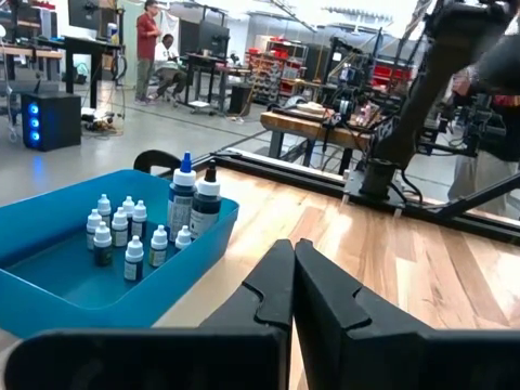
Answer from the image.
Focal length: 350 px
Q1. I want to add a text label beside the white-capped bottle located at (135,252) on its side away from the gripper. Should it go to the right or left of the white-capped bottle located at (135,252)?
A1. left

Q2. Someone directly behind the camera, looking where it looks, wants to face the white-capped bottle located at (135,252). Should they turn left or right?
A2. left

